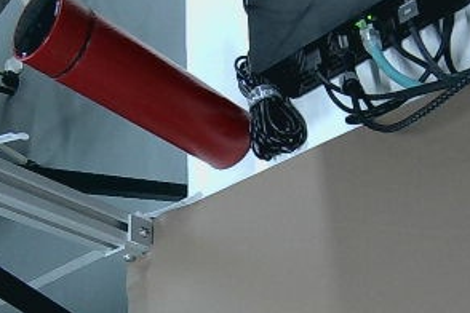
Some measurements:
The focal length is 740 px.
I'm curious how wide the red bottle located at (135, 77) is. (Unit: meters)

Maybe 0.058 meters.

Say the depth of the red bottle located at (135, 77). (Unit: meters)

Maybe 0.592 meters.

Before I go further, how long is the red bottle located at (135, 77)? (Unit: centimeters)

I'd put the red bottle located at (135, 77) at 21.7 centimeters.

